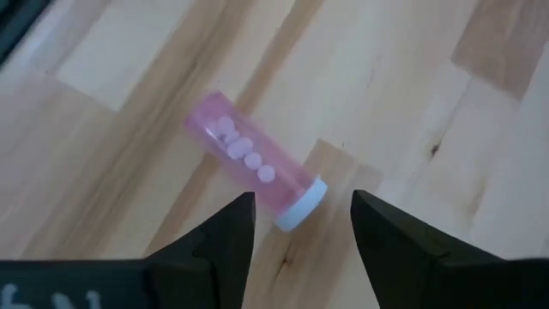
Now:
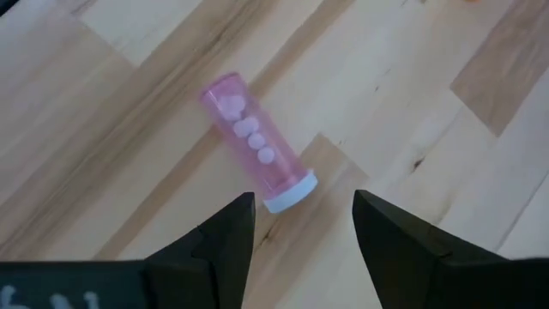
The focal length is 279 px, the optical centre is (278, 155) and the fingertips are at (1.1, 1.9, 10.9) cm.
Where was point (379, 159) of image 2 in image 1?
[390, 153]
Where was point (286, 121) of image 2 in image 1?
[281, 132]
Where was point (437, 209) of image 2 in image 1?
[468, 199]
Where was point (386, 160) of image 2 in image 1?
[399, 153]
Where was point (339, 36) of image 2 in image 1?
[319, 33]
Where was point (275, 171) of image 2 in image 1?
[280, 187]
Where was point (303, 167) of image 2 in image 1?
[309, 176]
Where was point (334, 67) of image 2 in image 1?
[320, 66]
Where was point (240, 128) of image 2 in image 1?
[234, 150]
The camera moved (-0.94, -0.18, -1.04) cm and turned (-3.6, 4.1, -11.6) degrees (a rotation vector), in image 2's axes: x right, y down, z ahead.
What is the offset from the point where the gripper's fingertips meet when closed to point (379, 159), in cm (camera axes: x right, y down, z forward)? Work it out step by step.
Match in image 1: (390, 153)
Lens distortion: small, but the point shifts too little to triangulate reliably
Depth ≈ 15.4 cm
Right of the camera = (x − centre x) × depth ÷ focal length = (379 − 278) × 15.4 ÷ 279 = 5.6 cm
Down from the camera = (y − centre y) × depth ÷ focal length = (159 − 155) × 15.4 ÷ 279 = 0.2 cm
From the fingertips = (right, down, depth) − fingertips = (5.6, 0.2, 15.4) − (1.1, 1.9, 10.9) = (4.5, -1.7, 4.5) cm
Between the fingers? no
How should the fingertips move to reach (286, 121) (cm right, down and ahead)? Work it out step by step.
Match in image 1: (281, 132)
Lens distortion: small
With the camera's turn undone = (281, 132) rotated by (3.6, -4.1, 11.6) degrees = (267, 113)
Disparity in x = 267 − 286 = -19 px
Pixels from centre = 267 − 278 = -11 px
Depth = (focal length × move right − pixels from centre × move ahead) ÷ disparity = (279 × (-0.94) − (-11) × (-1.04)) ÷ (-19) = (-262.26 − 11.44) ÷ (-19) = -273.7 ÷ (-19) = 14.4 cm
Right of the camera = (x − centre x) × depth ÷ focal length = (286 − 278) × 14.4 ÷ 279 = 0.4 cm
Down from the camera = (y − centre y) × depth ÷ focal length = (121 − 155) × 14.4 ÷ 279 = -1.8 cm
From the fingertips = (right, down, depth) − fingertips = (0.4, -1.8, 14.4) − (1.1, 1.9, 10.9) = (-0.7, -3.7, 3.5) cm
Between the fingers? no
